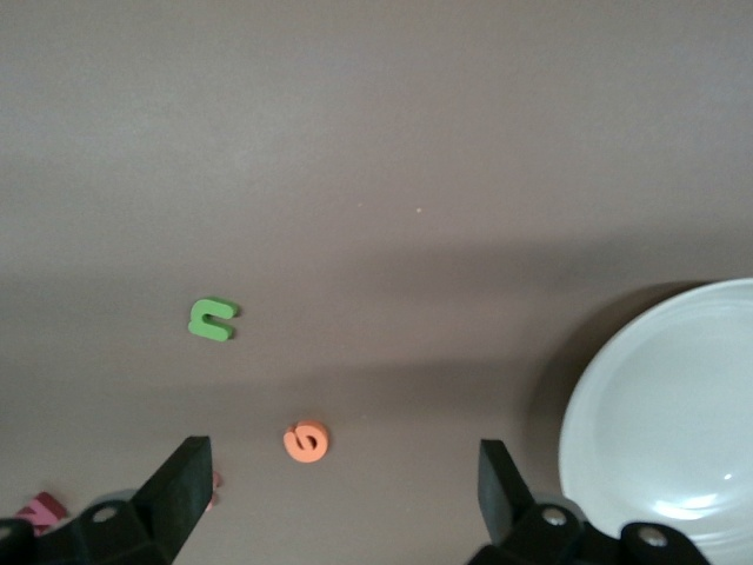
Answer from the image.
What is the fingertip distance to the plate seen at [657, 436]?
approximately 218 mm

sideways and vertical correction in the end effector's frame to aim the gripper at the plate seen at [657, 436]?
right: 183 mm; down: 47 mm

